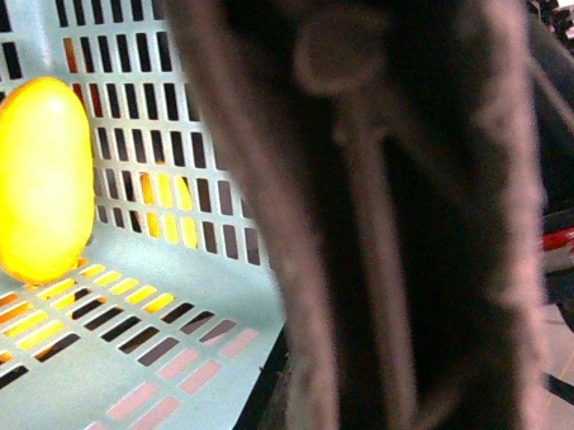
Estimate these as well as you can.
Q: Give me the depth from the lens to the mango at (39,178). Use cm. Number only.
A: 27.3
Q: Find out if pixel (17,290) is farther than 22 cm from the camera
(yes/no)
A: Yes
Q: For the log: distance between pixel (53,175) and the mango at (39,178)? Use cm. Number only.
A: 0.8
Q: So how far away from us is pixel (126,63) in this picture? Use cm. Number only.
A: 29.0
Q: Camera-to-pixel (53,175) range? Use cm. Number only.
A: 27.8
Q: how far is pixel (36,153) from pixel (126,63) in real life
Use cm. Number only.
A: 7.2
